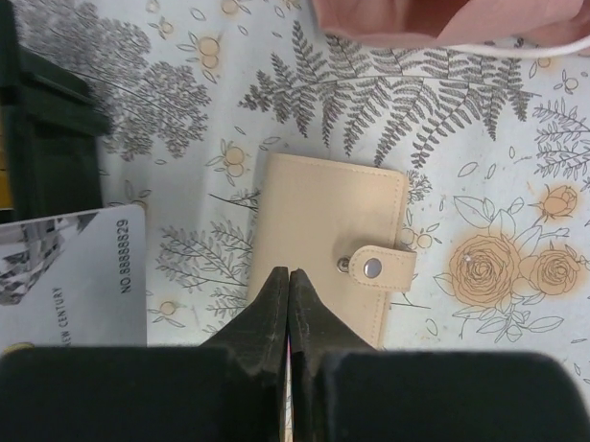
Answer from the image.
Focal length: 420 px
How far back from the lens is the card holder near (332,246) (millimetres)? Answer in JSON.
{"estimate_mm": 215}
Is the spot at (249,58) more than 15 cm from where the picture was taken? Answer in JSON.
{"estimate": true}
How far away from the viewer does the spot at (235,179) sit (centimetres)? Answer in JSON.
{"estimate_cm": 22.9}
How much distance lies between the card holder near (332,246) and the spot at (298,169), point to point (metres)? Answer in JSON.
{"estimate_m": 0.043}
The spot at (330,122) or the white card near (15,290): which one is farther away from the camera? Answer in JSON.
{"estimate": "spot at (330,122)"}
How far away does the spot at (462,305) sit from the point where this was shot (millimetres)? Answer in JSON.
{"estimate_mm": 235}
